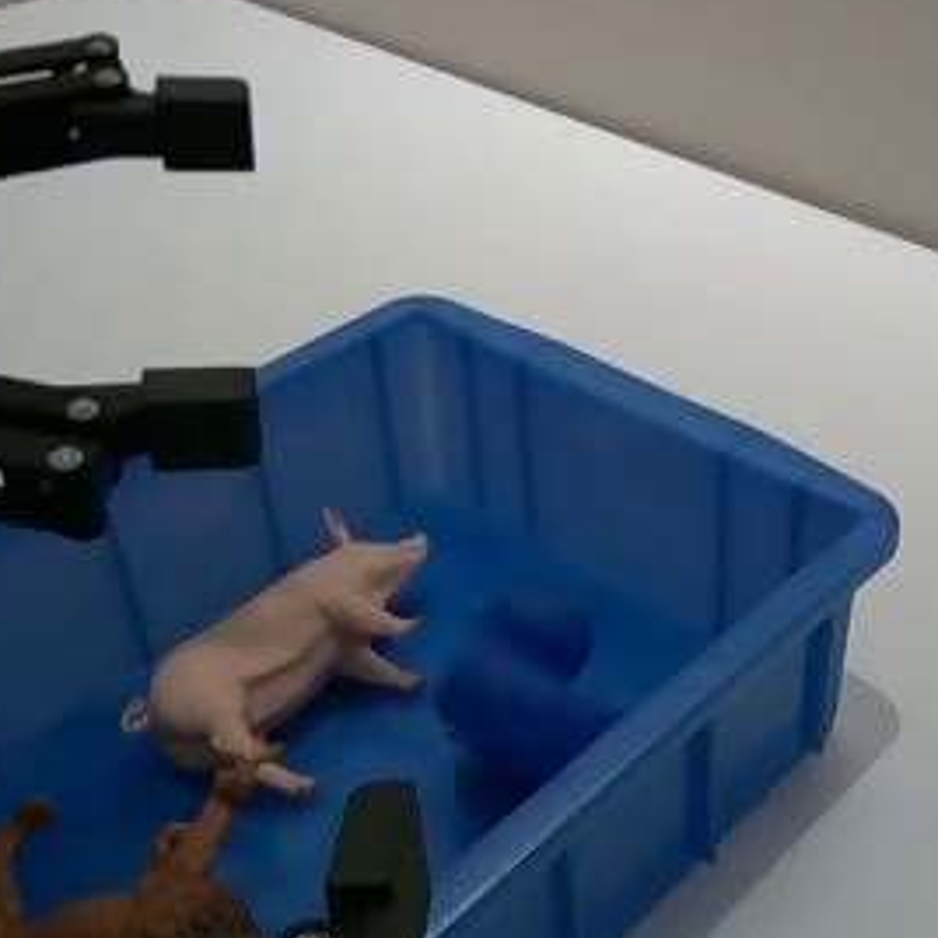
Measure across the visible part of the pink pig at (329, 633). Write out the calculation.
Physical span: about 9.1 cm
Edge pixels: (196, 767), (426, 537)
Span in the image = sqrt((426 - 196)^2 + (767 - 537)^2) = 325 px
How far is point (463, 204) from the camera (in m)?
0.64
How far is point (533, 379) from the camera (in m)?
0.40
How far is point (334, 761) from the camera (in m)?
0.36
